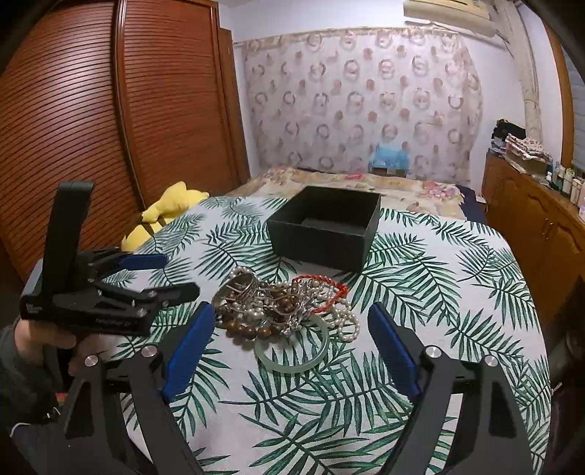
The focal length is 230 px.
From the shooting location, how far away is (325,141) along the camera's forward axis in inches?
79.54

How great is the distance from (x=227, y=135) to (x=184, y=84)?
0.49m

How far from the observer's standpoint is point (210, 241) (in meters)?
0.38

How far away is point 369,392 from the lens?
0.495ft

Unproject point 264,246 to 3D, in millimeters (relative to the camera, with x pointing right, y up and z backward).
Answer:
(-40, 0, -343)

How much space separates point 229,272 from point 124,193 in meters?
0.86

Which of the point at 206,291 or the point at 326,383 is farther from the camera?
the point at 206,291

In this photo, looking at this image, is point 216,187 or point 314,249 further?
point 216,187

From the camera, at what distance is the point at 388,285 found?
0.25m

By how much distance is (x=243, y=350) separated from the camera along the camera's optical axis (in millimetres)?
201

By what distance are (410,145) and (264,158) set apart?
5.081ft

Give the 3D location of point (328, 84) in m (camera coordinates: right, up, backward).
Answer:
(0.341, 1.511, -1.678)

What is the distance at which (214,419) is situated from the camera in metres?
0.14

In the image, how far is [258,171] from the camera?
250.5 centimetres

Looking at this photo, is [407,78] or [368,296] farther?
[407,78]

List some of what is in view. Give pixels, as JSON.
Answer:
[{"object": "wooden louvred wardrobe", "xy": [91, 121]}, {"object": "pale green jade bangle", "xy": [293, 349]}]

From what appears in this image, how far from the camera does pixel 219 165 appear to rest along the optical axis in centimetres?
131.5

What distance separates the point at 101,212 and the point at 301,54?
210.8 cm
